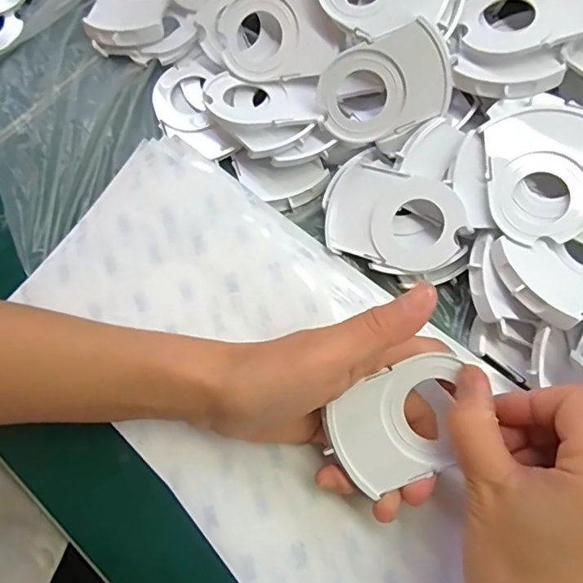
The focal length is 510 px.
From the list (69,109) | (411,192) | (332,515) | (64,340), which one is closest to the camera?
(64,340)

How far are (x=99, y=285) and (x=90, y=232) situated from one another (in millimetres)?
35

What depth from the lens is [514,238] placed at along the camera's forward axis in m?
0.28

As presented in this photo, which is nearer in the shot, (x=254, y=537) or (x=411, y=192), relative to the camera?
(x=254, y=537)

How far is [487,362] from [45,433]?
0.825 ft

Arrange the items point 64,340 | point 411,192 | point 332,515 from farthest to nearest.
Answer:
point 411,192 → point 332,515 → point 64,340

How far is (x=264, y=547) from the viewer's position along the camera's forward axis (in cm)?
26.3

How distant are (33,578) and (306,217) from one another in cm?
27.9

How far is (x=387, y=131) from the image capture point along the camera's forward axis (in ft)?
1.03

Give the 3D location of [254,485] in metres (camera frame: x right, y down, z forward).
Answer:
(-0.020, 0.105, 0.274)

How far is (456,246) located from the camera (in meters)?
0.29

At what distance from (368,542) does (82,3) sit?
15.63 inches

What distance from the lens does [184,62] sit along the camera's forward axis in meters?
0.35

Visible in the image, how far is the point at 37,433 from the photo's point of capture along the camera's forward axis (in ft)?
0.92

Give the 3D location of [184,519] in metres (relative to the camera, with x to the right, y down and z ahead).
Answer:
(-0.060, 0.128, 0.285)

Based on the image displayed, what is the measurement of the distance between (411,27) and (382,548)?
0.917ft

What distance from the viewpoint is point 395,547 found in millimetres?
261

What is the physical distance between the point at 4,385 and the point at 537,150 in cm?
30.3

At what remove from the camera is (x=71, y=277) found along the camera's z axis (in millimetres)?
306

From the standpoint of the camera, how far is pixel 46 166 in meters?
0.33

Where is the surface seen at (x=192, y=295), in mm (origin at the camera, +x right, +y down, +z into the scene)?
(-60, 3, 305)

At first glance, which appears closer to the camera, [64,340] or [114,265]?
[64,340]

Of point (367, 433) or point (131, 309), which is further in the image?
point (131, 309)
